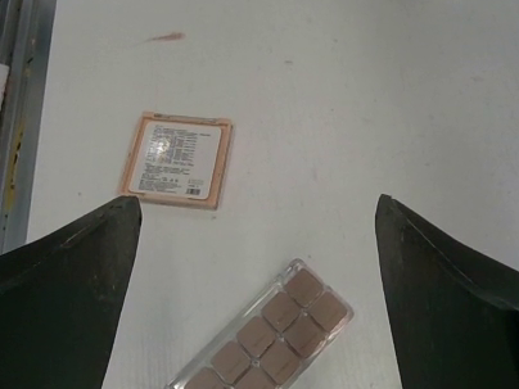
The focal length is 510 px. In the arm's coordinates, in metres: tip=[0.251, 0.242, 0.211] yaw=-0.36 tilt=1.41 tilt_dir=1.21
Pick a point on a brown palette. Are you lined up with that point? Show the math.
Brown palette: pixel (256, 358)
Where the gripper would land if it went straight down: (272, 330)
Offset right in the picture ≈ -0.010 m
Offset up in the picture ≈ -0.016 m
Picture right, in the arm's axes = (cos(yaw), sin(yaw)) = (cos(-0.36), sin(-0.36)) = (0.936, -0.352)
Picture up, in the arm's axes = (-sin(yaw), cos(yaw)) = (0.352, 0.936)
Move = offset right × picture right + offset up × picture up = -0.010 × (0.936, -0.352) + (-0.016) × (0.352, 0.936) = (-0.015, -0.011) m
Goal = tip + move = (0.251, 0.242) + (-0.015, -0.011) = (0.236, 0.231) m
Length of the move = √((-0.015)² + (-0.011)²) = 0.019 m
Lined up (within 0.02 m)? 0.019 < 0.02, so yes
